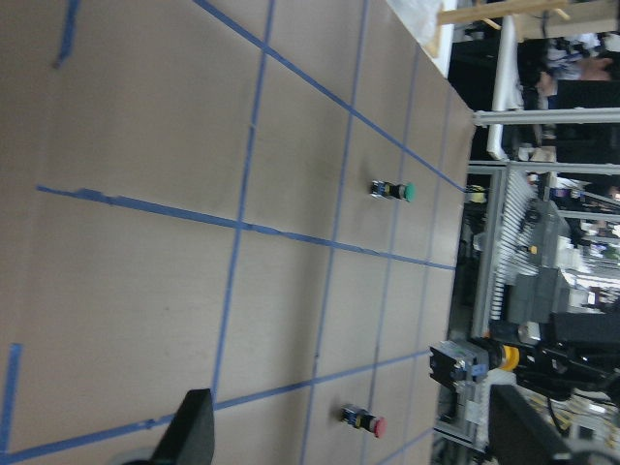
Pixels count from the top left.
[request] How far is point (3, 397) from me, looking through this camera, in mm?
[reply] Point (3, 397) sits about 383 millimetres away.
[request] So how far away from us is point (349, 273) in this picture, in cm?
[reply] It's 85.1 centimetres away.
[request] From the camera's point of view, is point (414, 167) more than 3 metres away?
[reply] No.
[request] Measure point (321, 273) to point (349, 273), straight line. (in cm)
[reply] approx 9.5 centimetres
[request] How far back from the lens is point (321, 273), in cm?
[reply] It's roughly 77.4 centimetres from the lens.
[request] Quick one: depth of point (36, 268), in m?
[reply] Roughly 0.394 metres from the viewpoint.
